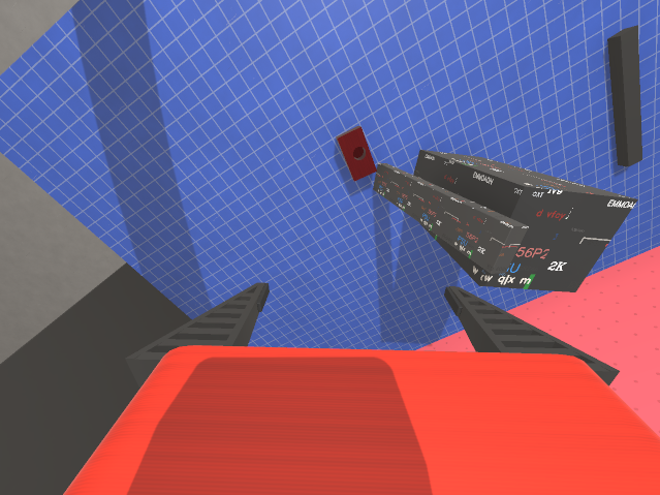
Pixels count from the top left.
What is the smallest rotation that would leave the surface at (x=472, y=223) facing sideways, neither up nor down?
11°
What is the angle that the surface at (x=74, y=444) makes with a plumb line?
0°
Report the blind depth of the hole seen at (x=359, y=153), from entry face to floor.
21 mm
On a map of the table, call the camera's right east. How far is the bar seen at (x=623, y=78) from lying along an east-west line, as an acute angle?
58°
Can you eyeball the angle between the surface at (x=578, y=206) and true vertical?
90°
